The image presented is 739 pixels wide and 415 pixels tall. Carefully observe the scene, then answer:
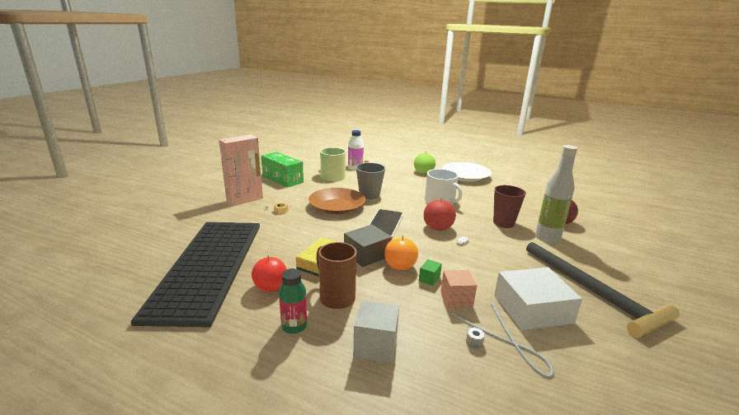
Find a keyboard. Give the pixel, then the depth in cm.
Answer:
(199, 277), 78.4 cm

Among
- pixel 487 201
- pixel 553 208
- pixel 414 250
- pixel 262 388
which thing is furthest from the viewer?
pixel 487 201

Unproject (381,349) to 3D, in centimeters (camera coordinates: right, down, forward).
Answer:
(1.8, 21.5, 62.2)

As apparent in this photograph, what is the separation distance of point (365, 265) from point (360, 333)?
0.262 metres

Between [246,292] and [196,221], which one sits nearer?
[246,292]

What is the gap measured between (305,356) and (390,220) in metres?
0.486

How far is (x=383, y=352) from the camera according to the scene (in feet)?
2.046

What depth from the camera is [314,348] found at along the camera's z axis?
2.136 feet

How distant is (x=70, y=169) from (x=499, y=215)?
4.374 ft

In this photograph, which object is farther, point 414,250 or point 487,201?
point 487,201

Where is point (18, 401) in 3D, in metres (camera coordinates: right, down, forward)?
(-0.467, 0.259, 0.547)

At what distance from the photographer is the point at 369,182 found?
45.65 inches

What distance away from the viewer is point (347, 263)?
2.318 ft

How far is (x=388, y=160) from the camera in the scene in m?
1.511

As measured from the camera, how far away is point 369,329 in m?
0.610

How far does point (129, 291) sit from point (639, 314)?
930 mm

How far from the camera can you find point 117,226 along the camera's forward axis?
99.0 centimetres

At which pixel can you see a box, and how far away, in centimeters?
(282, 169), 123.8 centimeters

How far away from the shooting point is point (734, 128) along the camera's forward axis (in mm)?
2214

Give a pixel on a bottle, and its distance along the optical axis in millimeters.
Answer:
[355, 150], 1378 millimeters
